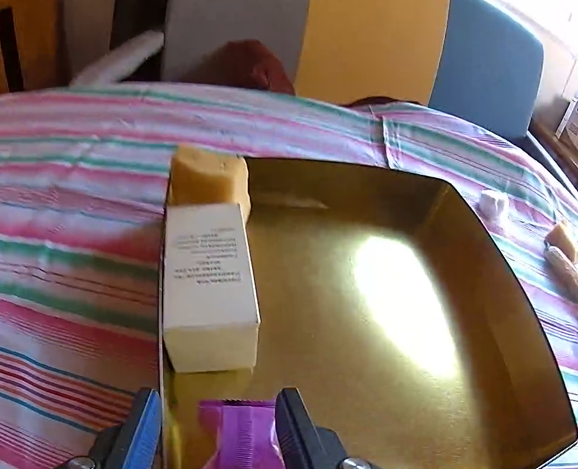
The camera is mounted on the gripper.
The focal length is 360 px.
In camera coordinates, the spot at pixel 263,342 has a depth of 23.3 cm.
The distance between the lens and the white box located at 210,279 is 19.4 cm.
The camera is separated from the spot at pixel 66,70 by 112.2 cm.
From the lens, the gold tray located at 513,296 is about 26.4 cm away.
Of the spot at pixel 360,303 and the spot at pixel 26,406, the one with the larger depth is the spot at pixel 360,303.
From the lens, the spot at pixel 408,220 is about 36.9 cm away.
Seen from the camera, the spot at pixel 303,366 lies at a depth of 22.7 cm.
